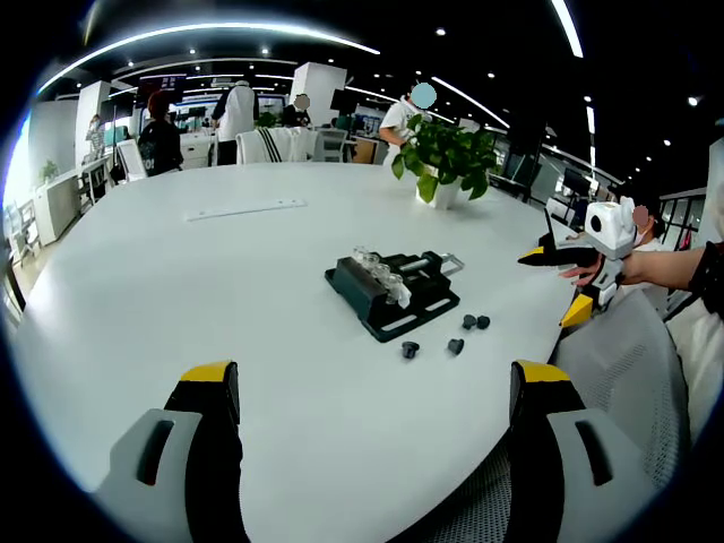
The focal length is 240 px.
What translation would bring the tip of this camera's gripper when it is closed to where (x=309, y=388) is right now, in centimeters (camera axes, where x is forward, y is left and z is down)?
(7.3, 5.7, 5.1)

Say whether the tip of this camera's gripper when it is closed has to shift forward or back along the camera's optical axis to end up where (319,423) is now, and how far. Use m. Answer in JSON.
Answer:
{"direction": "forward", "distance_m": 0.046}

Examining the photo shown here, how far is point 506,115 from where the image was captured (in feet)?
13.454

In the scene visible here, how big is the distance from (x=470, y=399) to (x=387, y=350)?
10.4 cm

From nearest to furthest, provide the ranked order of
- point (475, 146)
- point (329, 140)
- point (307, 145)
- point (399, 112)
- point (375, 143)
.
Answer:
point (475, 146), point (307, 145), point (399, 112), point (329, 140), point (375, 143)

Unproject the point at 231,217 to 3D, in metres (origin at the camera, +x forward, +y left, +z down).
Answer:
(0.443, 0.294, -0.098)

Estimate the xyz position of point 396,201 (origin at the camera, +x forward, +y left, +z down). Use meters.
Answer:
(0.732, -0.081, -0.194)

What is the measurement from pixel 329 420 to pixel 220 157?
7.924 ft

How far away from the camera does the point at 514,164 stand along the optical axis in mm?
1585

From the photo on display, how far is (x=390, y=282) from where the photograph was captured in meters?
0.268

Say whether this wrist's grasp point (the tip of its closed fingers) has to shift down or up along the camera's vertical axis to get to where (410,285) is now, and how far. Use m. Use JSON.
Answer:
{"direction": "up", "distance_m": 0.031}

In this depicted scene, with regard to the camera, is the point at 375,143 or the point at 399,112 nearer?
the point at 399,112

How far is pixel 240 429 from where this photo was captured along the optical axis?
0.136 meters

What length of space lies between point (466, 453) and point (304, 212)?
529mm

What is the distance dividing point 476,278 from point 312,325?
1.003 ft

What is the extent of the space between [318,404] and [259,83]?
6.764 meters

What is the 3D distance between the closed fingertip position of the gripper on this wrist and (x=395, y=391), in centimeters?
10.7

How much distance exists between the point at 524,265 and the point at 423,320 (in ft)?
1.323

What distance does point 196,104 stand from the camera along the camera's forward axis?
10.194 ft

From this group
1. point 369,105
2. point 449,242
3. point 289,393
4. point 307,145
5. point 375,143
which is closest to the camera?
point 289,393

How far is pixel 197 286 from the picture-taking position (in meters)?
0.257

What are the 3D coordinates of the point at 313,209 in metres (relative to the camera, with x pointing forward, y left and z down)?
(0.551, 0.134, -0.129)

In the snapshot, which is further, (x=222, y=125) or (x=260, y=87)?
(x=260, y=87)

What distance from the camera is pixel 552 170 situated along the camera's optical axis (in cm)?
429.7

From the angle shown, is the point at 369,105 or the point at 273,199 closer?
the point at 273,199

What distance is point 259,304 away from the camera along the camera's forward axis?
261mm

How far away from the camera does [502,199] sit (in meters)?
1.397
